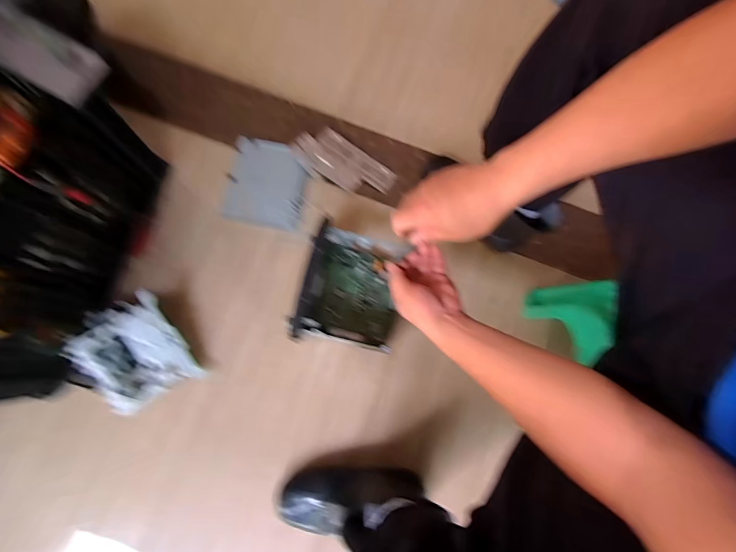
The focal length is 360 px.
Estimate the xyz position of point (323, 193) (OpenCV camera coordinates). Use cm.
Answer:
(-9.2, -17.0, 73.9)

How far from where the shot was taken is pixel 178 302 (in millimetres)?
685

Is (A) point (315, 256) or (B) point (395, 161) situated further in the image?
(B) point (395, 161)

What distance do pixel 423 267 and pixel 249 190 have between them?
425 millimetres

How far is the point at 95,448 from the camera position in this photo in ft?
2.027

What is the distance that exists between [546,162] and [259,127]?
66.0cm

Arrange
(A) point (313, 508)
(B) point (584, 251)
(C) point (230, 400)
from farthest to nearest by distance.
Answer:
(B) point (584, 251)
(C) point (230, 400)
(A) point (313, 508)

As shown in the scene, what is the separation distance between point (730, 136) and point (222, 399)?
0.749 metres

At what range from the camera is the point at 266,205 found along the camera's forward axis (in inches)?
28.72

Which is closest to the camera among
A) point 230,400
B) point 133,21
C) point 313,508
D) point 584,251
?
point 313,508

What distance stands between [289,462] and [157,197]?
0.574 metres

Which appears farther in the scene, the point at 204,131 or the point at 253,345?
the point at 204,131

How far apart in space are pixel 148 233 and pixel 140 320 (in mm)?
186

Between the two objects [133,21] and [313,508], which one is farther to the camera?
[133,21]

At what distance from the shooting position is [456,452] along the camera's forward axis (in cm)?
65.2

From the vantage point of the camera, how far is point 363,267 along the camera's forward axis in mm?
689

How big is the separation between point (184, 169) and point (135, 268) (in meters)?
0.224

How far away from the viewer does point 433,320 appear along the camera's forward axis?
453 mm

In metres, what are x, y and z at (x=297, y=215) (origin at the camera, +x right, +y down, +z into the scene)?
(-0.143, -0.122, 0.727)

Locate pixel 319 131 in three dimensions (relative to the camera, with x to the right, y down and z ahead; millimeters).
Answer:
(-107, -316, 780)

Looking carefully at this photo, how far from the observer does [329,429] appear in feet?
2.181

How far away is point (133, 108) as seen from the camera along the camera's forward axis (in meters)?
0.756

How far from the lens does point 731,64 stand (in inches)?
9.68
